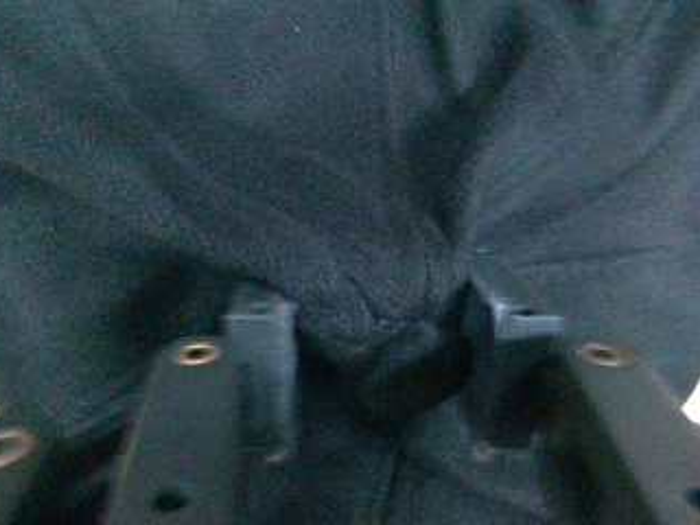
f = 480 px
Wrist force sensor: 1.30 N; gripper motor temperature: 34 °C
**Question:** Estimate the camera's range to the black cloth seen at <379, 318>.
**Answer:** 3.7 in

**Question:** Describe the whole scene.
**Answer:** Dark fabric fills nearly the whole view, with folds running toward a bunched part near the middle. Two black gripper fingers with brass-coloured rings reach in from the bottom, one on each side of the bunch. The image is dim and a little blurry, and a small white patch shows at the right edge.

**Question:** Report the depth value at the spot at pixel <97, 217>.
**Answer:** 3.8 in

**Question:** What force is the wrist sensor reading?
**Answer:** The wrist force sensor reads 1.30 N.

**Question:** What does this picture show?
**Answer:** It shows a close view of dark cloth gathered between the fingers of a gripper.

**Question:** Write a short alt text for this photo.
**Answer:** Dark, wrinkled fabric is bunched up between two black gripper fingers.

